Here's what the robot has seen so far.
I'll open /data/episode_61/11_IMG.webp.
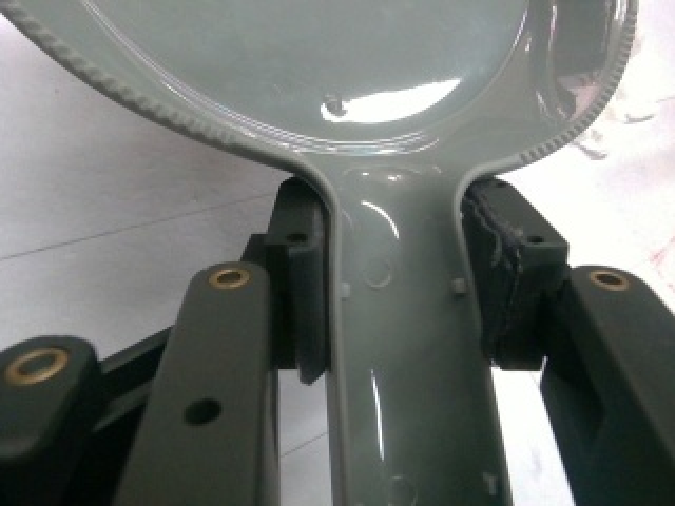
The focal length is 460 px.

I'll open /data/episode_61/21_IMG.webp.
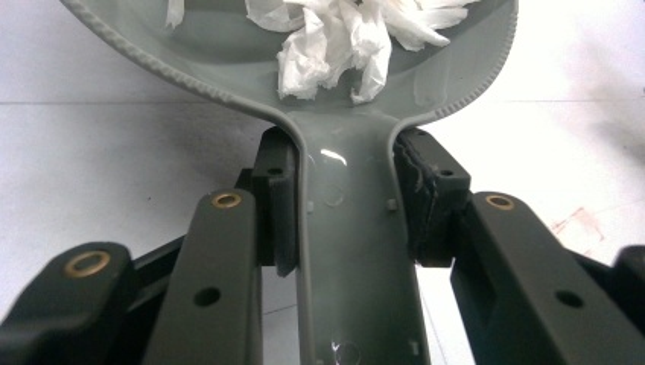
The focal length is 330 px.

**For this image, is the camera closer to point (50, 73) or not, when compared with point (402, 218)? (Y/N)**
N

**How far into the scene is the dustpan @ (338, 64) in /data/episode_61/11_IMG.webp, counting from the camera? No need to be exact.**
12 cm

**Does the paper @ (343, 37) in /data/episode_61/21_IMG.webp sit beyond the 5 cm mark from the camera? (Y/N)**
Y

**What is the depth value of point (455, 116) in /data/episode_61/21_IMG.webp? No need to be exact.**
21 cm

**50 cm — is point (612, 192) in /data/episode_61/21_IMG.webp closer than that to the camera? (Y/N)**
Y

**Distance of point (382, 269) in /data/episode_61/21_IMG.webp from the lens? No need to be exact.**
8 cm

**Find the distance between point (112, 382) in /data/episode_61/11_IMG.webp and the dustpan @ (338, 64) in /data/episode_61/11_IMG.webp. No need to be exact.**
9 cm

